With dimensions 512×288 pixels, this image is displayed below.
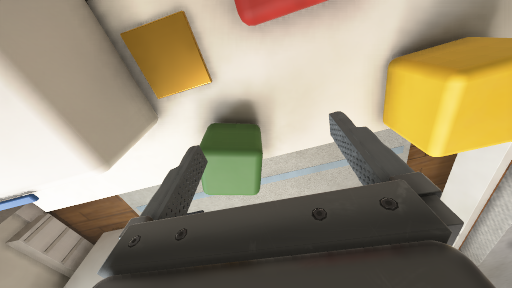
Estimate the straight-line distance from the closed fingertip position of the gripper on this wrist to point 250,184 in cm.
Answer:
12.8

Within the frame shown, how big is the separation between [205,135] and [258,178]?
0.329 ft

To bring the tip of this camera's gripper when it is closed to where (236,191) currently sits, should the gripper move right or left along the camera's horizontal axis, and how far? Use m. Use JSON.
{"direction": "left", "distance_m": 0.035}

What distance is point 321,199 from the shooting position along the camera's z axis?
63 mm

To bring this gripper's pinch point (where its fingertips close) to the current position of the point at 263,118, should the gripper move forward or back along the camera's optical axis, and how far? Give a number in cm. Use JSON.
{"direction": "forward", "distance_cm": 15.3}

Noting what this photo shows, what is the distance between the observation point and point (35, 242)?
1.509 meters

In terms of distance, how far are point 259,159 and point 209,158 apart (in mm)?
66

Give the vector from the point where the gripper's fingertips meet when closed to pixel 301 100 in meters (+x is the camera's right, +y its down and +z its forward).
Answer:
(0.068, -0.067, 0.137)

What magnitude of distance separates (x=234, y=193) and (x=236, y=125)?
0.352 ft

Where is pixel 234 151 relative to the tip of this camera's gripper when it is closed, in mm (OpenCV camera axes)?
(-34, 14, 83)

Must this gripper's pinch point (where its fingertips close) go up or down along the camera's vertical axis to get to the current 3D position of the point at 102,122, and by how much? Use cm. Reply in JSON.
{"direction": "up", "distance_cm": 2.0}

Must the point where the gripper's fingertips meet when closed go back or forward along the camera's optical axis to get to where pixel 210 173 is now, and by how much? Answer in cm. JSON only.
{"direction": "forward", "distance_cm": 9.7}

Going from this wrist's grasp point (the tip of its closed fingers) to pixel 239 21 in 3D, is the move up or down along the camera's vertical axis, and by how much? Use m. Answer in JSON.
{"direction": "up", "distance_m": 0.155}

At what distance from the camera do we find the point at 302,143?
0.336 m

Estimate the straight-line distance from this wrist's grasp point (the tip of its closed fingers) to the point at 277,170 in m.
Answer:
1.334

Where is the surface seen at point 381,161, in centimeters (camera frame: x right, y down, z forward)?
(5.9, 0.8, 8.5)

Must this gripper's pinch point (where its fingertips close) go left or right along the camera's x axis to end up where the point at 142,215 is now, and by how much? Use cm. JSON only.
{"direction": "left", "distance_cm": 6.9}

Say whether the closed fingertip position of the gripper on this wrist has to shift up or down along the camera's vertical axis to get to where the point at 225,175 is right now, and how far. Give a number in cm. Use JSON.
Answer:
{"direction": "down", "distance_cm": 4.8}

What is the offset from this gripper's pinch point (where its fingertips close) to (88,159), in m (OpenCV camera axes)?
(-0.170, 0.019, 0.022)

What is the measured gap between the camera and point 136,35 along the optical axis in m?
0.232
